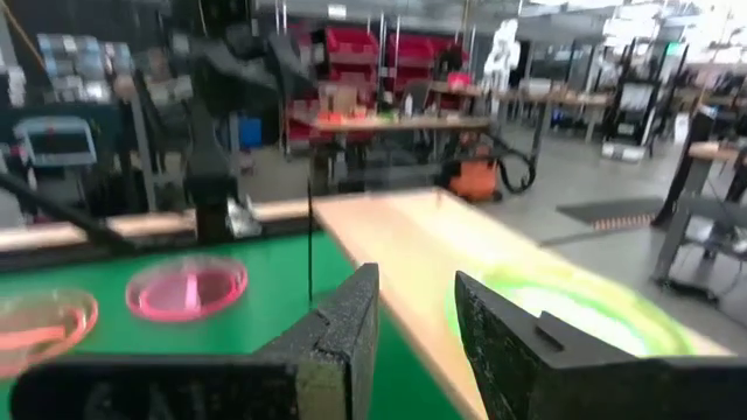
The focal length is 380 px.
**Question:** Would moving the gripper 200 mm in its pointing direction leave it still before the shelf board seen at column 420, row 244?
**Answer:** yes

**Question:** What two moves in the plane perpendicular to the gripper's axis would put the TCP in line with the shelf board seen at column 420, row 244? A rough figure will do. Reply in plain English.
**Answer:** The alignment correction needed for the shelf board seen at column 420, row 244 in the gripper's frame is 35 mm to the right and 111 mm down.

